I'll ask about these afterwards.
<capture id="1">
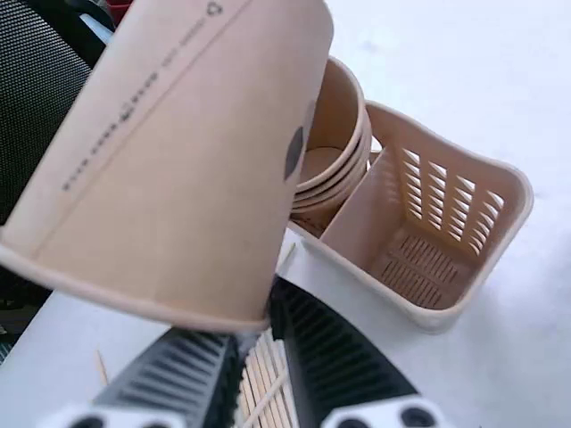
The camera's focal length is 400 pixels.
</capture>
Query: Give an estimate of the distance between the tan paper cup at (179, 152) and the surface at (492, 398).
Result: 27.6 centimetres
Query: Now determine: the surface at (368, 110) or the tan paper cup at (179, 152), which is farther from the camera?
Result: The surface at (368, 110)
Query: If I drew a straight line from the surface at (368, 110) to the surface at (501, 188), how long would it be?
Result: 7.4 centimetres
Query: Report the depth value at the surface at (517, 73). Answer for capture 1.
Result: 33.1 centimetres
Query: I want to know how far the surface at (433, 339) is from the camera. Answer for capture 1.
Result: 29.8 centimetres
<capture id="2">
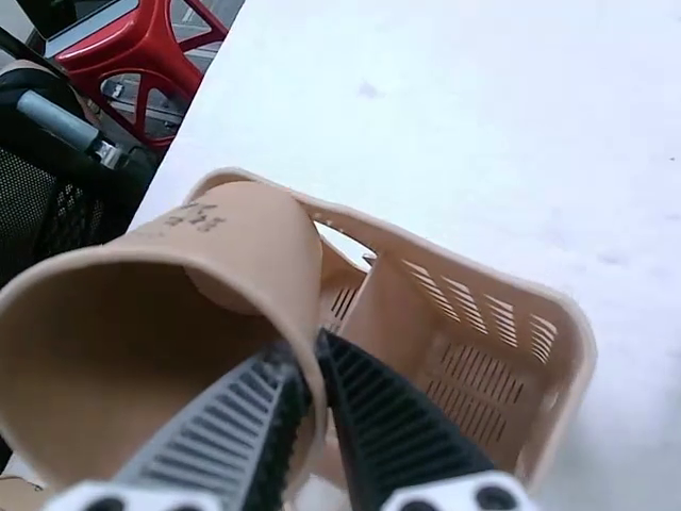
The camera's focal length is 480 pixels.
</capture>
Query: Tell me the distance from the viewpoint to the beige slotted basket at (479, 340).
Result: 26.5 centimetres
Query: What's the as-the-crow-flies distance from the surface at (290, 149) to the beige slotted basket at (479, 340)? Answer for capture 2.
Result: 17.4 centimetres
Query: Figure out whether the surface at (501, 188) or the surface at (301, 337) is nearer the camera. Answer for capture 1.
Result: The surface at (301, 337)
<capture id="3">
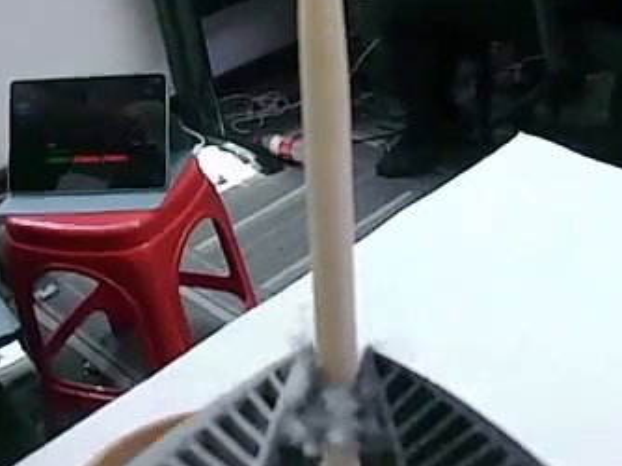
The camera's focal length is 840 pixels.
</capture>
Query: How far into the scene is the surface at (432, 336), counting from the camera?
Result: 47.2 centimetres
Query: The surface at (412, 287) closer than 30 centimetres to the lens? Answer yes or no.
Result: No
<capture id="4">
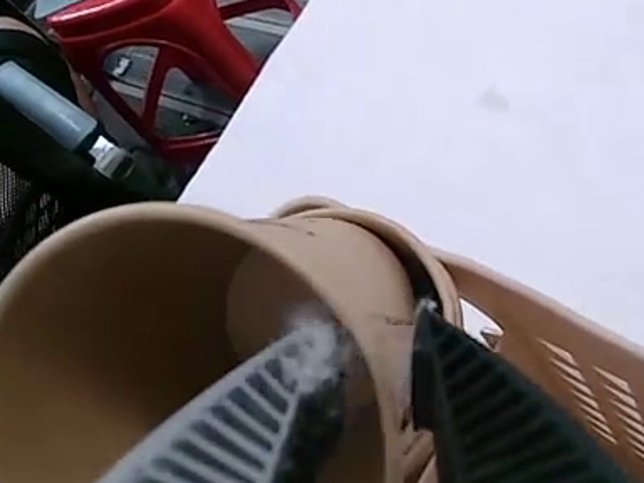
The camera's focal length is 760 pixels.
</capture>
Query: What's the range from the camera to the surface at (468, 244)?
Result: 33.5 centimetres
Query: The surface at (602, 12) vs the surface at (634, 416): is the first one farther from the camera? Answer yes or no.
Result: Yes
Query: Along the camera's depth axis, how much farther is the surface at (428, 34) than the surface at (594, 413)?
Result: 13.5 centimetres
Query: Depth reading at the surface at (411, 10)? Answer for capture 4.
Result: 39.0 centimetres
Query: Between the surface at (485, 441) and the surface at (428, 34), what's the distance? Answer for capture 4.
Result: 30.8 centimetres
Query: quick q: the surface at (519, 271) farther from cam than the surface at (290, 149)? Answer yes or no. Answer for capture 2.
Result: No
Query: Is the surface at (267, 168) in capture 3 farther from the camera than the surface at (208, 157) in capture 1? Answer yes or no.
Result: Yes
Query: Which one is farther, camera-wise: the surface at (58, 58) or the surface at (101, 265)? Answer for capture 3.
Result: The surface at (58, 58)
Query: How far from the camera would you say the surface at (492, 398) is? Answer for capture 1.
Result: 27.8 centimetres
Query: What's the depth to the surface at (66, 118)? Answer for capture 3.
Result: 115.5 centimetres
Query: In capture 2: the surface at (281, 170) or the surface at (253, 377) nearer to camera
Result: The surface at (253, 377)
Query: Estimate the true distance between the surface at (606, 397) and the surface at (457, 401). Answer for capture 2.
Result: 7.5 centimetres
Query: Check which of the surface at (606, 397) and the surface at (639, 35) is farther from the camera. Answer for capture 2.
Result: The surface at (639, 35)
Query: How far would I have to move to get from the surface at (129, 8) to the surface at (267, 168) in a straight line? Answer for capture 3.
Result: 55.6 centimetres
